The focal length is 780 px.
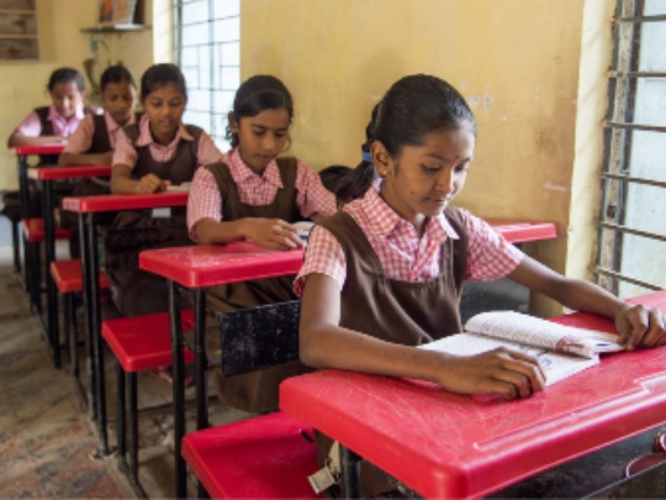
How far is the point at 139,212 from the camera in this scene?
3.03 metres

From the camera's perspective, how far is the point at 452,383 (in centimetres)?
99

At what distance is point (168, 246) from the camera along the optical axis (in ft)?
9.48

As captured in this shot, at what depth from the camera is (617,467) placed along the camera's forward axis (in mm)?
1244

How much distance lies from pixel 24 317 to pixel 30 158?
2365 millimetres

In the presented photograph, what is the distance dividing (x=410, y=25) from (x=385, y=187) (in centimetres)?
122

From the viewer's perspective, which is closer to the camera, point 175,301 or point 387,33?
point 175,301

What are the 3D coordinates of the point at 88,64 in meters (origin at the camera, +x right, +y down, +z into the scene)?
(-1.92, -1.45, 6.11)

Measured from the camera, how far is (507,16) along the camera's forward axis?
2126 millimetres

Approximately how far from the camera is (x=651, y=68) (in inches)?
75.6

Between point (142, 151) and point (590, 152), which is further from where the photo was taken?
point (142, 151)

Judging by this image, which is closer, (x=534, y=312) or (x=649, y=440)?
(x=649, y=440)

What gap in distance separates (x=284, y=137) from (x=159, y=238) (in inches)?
28.9

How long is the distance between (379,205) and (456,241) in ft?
0.65

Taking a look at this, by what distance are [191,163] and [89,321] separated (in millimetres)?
969

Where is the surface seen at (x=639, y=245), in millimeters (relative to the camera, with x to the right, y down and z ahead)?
(787, -13, 2008)

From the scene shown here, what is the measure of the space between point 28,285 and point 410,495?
3743mm

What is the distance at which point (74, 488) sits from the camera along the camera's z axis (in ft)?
7.43

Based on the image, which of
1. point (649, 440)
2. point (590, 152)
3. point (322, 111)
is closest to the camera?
point (649, 440)

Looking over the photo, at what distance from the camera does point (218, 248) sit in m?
1.91

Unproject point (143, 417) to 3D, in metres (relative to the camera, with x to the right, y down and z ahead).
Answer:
(-0.66, 0.58, 2.71)

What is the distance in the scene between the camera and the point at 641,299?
4.97ft

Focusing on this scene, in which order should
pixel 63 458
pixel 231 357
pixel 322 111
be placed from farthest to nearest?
pixel 322 111, pixel 63 458, pixel 231 357
